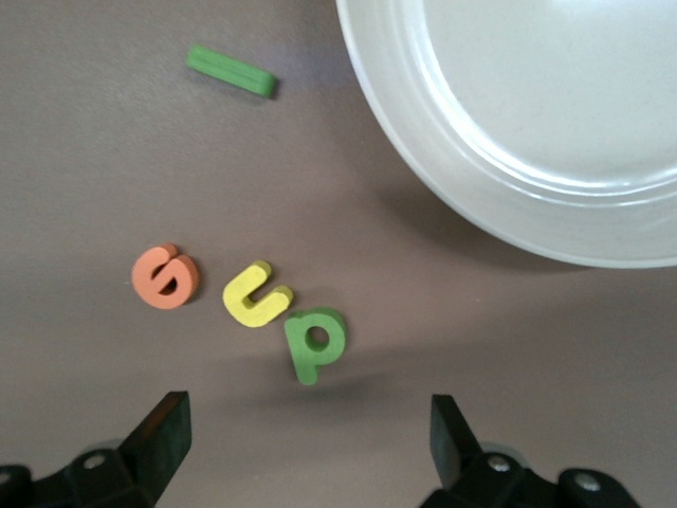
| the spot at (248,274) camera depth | 16.8 centimetres |
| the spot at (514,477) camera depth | 9.9 centimetres |
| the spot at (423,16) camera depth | 13.8 centimetres |
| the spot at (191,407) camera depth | 19.4 centimetres |
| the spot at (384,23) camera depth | 13.1 centimetres |
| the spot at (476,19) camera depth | 13.9 centimetres |
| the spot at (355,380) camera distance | 18.5 centimetres |
